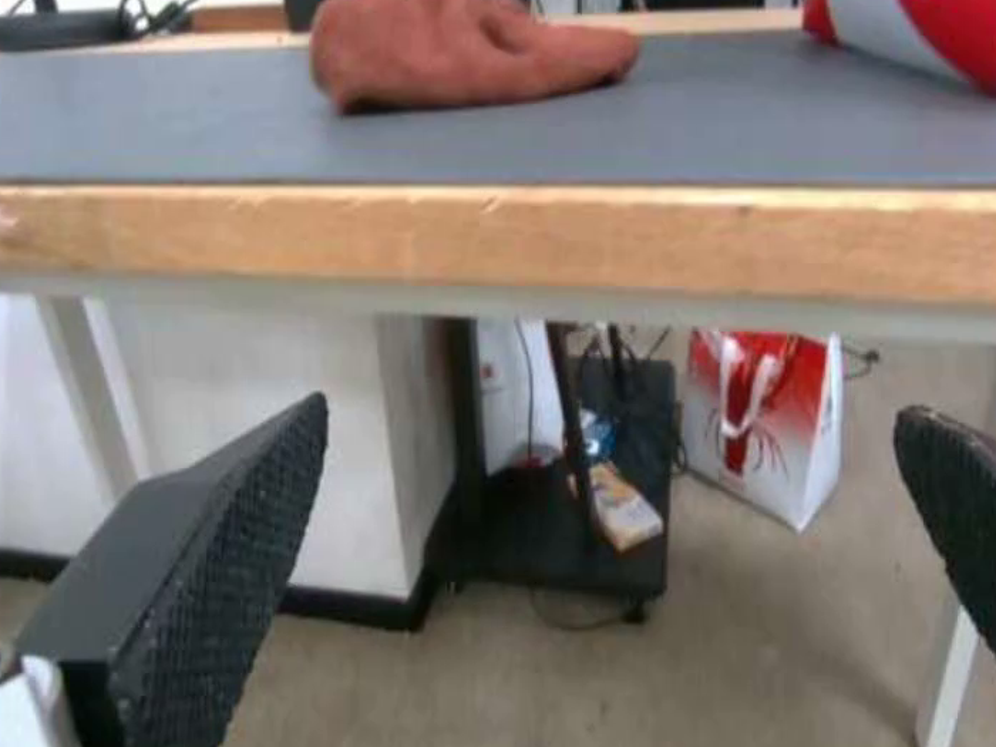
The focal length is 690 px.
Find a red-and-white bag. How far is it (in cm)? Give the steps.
Pixel: (763, 393)
Opposite edges: (683, 427), (840, 433)
Size in pixels = sqrt((840 - 683)**2 + (433 - 427)**2) = 157 px
Actual size ~ 30.2 cm
Distance = focal length * actual size / size in pixels = 690 * 30.2 / 157 = 132.7 cm
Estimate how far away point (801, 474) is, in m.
1.272
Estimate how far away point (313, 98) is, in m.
0.358
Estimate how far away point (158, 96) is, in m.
0.398
